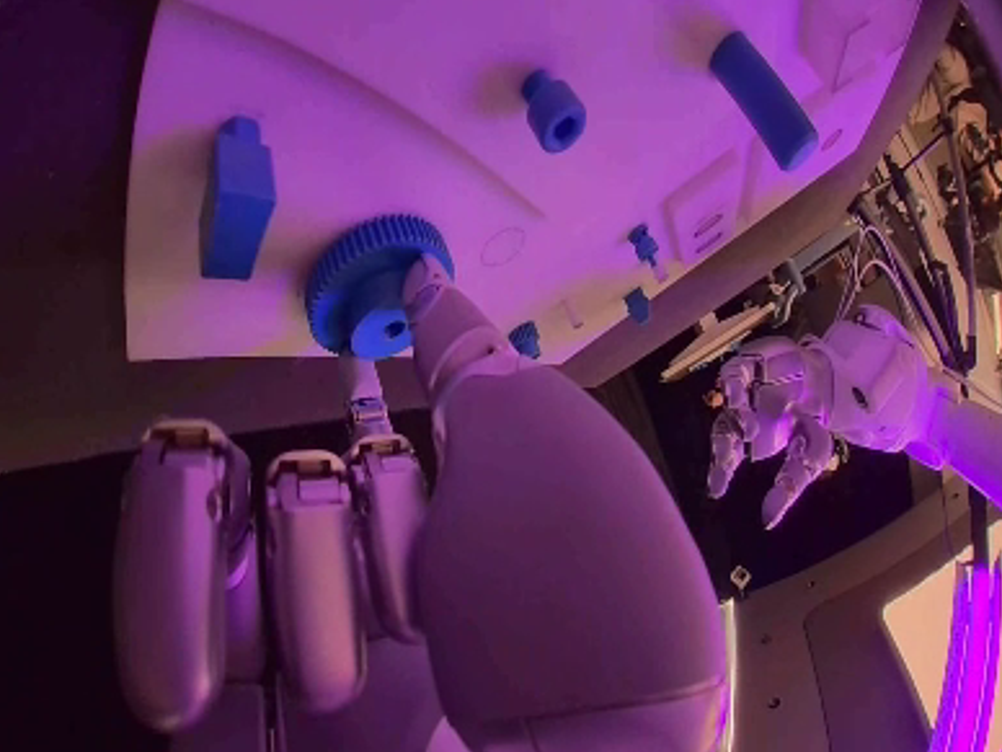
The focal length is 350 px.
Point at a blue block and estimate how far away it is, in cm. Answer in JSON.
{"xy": [236, 195], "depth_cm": 5.4}
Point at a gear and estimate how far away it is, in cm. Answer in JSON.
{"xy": [378, 282], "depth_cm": 11.6}
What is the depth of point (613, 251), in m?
0.199
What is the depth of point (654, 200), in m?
0.159
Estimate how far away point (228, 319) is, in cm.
12.0
